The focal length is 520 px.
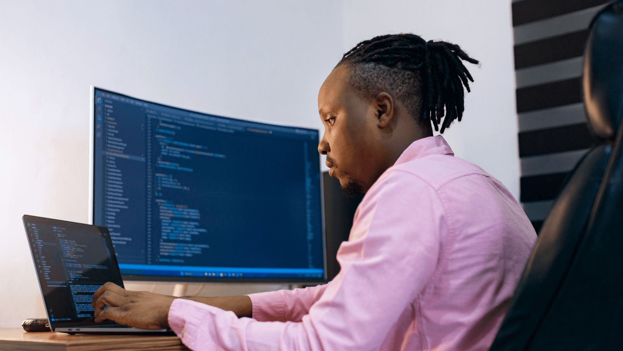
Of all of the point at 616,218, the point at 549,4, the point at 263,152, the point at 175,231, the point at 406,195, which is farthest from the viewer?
the point at 549,4

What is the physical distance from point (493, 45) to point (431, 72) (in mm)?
1024

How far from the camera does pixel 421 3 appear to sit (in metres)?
2.10

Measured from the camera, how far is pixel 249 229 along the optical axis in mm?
1476

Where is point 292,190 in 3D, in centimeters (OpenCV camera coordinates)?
(-6, 4, 159)

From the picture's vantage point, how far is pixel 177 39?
166cm

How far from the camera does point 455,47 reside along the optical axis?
3.55 ft

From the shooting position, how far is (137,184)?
126 centimetres

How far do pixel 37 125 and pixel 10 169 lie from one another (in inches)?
5.1

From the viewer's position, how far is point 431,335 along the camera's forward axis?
28.7 inches

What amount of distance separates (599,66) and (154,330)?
0.70 meters

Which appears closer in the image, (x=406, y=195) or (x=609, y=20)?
(x=609, y=20)

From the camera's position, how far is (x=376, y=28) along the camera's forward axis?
2.21 meters

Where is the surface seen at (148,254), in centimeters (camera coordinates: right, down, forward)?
(-39, 19, 126)

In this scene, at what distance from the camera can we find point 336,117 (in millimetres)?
997

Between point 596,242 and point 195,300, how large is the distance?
0.69m

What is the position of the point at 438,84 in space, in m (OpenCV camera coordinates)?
(0.25, -0.18, 1.01)

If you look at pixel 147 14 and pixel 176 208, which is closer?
pixel 176 208

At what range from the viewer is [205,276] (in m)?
1.35

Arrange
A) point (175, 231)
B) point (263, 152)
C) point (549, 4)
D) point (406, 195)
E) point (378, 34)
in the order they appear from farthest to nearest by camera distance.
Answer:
point (378, 34)
point (549, 4)
point (263, 152)
point (175, 231)
point (406, 195)

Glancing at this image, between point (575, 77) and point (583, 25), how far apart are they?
179 mm

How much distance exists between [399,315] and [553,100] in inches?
55.8

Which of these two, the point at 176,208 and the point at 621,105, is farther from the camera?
the point at 176,208
